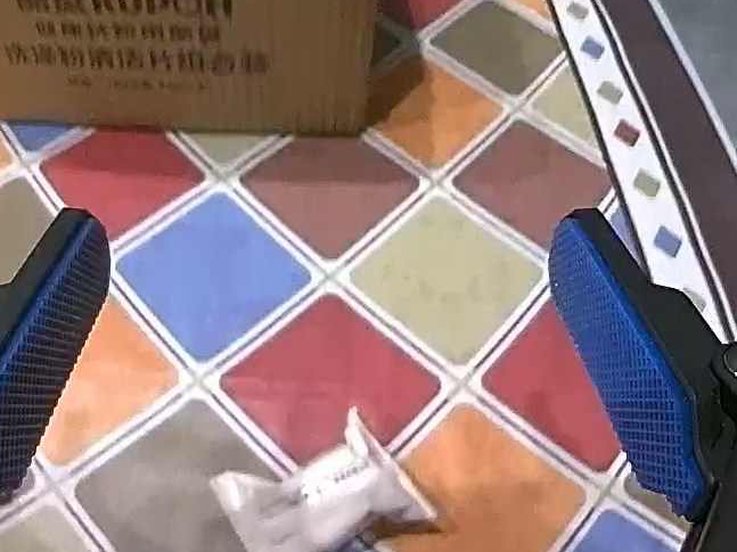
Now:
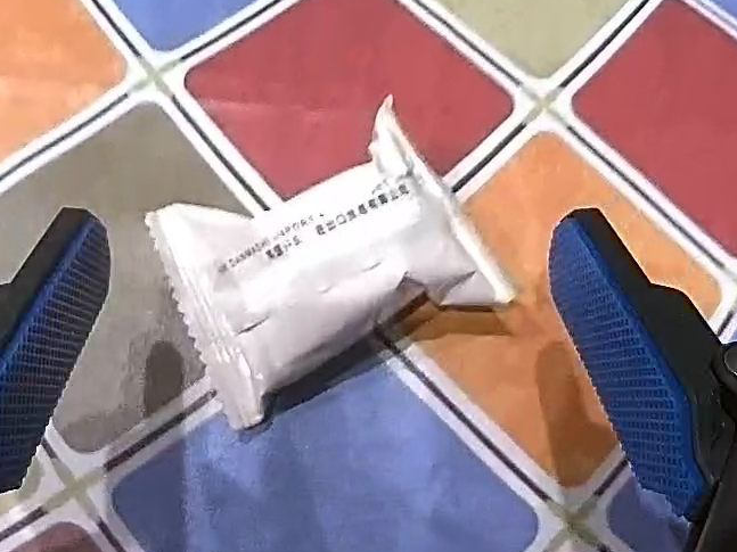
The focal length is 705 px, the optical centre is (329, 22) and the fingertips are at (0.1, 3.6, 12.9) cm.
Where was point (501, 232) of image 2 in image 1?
[432, 473]
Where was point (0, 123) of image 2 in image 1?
[93, 413]
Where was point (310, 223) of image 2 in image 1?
[313, 484]
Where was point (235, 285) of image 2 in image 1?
[270, 518]
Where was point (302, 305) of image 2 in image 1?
[311, 529]
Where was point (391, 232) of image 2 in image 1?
[360, 488]
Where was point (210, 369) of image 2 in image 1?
out of view
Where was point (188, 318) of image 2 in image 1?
[243, 537]
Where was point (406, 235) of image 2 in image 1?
[369, 488]
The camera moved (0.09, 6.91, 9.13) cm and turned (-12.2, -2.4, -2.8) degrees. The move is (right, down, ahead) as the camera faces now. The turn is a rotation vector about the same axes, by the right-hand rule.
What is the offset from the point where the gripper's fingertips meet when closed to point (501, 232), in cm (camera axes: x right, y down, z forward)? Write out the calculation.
Same point in image 1: (432, 473)
Lens distortion: too large to triangulate
Depth: about 16.0 cm
Right of the camera: about 4.1 cm
Down from the camera: about 5.0 cm
Offset = (right, down, depth) - fingertips = (4.1, 5.0, 16.0) - (0.1, 3.6, 12.9) = (4.0, 1.4, 3.1) cm
Between the fingers? no
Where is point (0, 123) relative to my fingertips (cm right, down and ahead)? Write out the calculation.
Same point in image 1: (93, 413)
Lens distortion: too large to triangulate
Depth: about 17.4 cm
Right of the camera: about -8.9 cm
Down from the camera: about 2.7 cm
Offset = (right, down, depth) - fingertips = (-8.9, 2.7, 17.4) - (0.1, 3.6, 12.9) = (-9.0, -0.9, 4.5) cm
Between the fingers? no
